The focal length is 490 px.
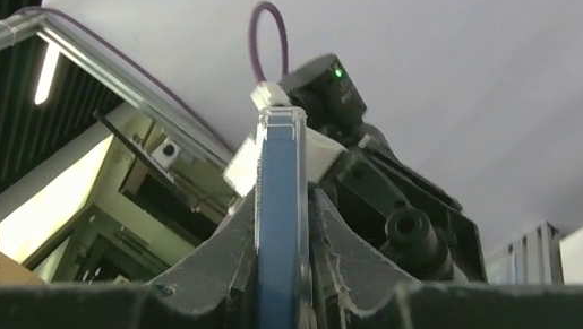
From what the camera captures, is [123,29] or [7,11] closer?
[123,29]

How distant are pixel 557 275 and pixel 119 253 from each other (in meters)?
4.295

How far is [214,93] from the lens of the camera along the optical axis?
0.871 metres

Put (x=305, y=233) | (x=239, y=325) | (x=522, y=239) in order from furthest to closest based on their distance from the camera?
(x=522, y=239) > (x=305, y=233) > (x=239, y=325)

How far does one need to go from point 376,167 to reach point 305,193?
0.206 meters

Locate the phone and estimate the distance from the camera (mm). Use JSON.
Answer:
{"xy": [281, 208], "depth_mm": 103}

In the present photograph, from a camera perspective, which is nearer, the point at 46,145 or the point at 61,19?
the point at 61,19

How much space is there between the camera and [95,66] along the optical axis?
89.9 cm

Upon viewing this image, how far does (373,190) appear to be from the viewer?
0.304 meters

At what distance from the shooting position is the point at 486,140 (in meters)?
0.734

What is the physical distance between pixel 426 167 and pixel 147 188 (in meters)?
3.821

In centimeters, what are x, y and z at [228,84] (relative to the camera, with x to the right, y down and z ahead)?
(-11.0, -14.1, 84.7)

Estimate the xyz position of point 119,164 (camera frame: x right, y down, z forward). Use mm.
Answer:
(-1572, -4, 4470)

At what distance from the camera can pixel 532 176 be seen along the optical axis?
2.435ft

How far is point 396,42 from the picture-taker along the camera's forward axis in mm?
693

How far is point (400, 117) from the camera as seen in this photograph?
0.763 metres

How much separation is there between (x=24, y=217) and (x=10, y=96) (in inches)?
46.31

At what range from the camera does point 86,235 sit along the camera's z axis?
4385 millimetres
